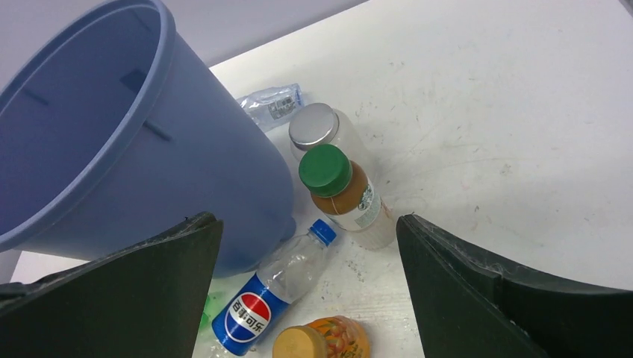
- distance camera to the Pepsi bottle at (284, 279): 0.360 meters
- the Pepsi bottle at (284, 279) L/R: left
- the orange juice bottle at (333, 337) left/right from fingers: 0.019 meters right
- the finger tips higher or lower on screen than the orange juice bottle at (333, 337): higher
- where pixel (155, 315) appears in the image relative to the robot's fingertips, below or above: below
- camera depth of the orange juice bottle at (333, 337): 0.277 meters
